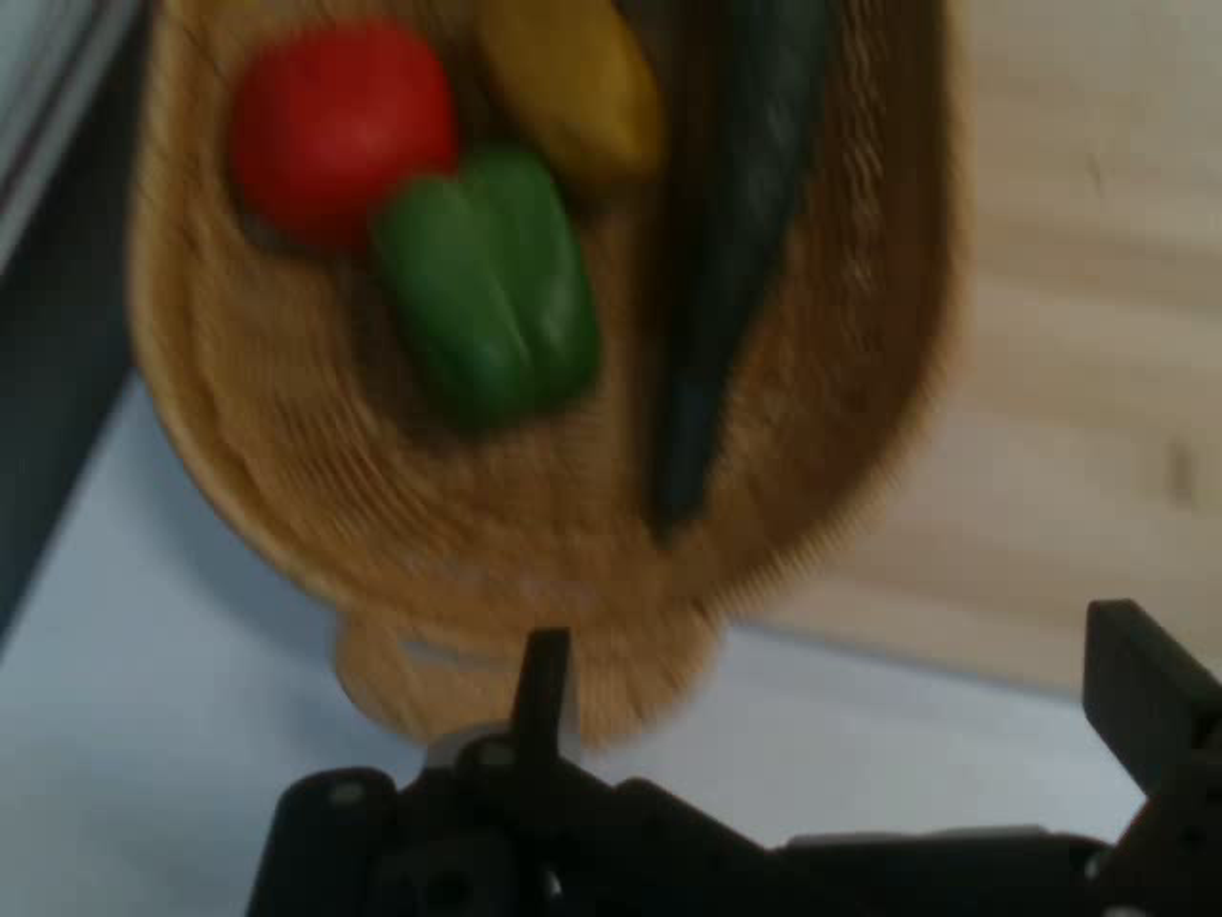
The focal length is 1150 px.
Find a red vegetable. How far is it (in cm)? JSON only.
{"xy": [338, 125], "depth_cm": 37.4}
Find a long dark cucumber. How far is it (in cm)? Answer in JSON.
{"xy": [737, 228], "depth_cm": 37.4}
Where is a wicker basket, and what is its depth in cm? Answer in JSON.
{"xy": [289, 516], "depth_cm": 37.9}
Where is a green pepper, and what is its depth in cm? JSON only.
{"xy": [487, 285], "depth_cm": 36.8}
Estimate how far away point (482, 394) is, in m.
0.38
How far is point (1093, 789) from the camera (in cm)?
38.1
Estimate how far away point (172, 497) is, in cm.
41.9
